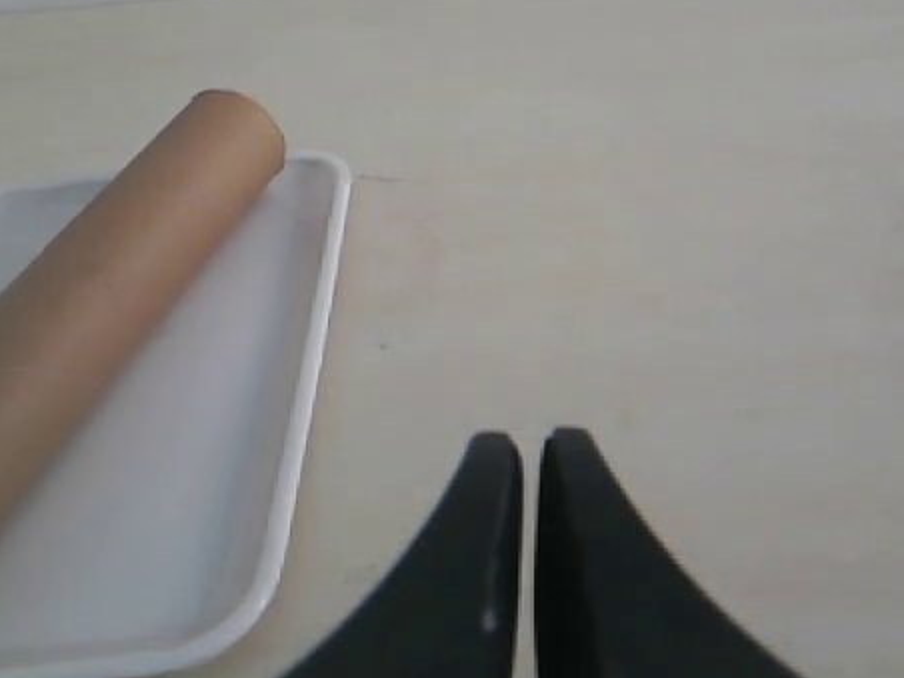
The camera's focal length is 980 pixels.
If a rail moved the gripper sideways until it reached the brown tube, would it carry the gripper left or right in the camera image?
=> left
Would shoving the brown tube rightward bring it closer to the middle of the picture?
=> yes
